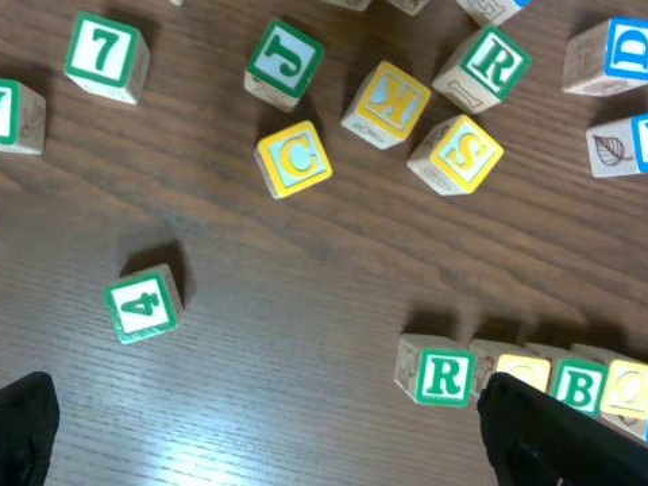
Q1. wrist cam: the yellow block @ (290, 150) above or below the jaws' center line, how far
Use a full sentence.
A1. In the end effector's frame, the yellow block @ (290, 150)'s up/down displacement from the approach line is 18mm up.

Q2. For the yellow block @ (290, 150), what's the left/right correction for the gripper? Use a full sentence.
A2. I need to move sideways to line up with the yellow block @ (290, 150), and the move is 13mm to the right.

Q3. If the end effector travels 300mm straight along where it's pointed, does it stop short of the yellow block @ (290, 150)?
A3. No.

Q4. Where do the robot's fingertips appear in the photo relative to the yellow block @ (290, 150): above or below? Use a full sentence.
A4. In the photo, the robot's fingertips are below the yellow block @ (290, 150).

